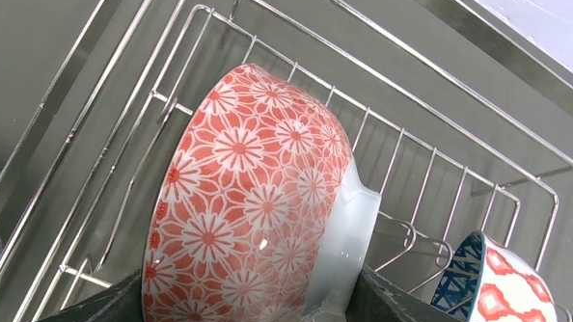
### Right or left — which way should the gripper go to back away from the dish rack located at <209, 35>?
right

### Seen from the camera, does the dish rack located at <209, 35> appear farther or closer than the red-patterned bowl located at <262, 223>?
farther

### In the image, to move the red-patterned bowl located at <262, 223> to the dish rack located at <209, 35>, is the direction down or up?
up

